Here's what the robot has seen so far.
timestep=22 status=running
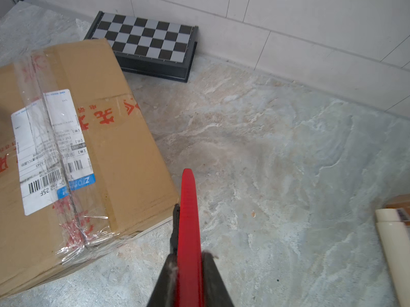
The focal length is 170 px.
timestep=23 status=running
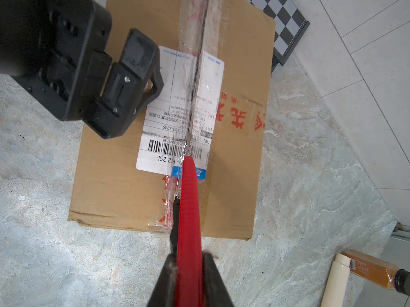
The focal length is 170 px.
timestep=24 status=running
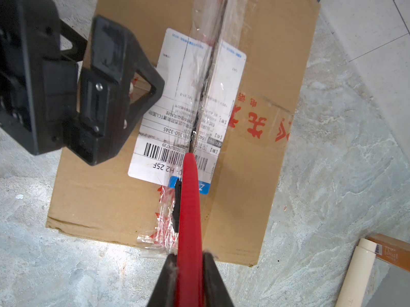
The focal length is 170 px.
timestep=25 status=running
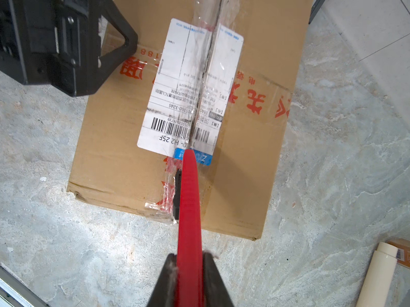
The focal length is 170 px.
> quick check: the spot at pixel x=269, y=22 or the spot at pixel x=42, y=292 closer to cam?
spot at pixel x=269, y=22
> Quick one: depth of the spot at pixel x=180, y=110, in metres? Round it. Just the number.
0.17
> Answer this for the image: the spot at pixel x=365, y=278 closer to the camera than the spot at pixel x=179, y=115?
nope
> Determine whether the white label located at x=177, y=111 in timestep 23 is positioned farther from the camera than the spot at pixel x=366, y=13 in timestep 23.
nope
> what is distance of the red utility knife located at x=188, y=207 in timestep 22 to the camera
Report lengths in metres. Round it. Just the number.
0.11
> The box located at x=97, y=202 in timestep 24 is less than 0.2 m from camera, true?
yep
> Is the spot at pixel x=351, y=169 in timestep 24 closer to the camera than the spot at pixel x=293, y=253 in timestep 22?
nope
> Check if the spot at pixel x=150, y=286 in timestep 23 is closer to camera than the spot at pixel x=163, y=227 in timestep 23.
nope
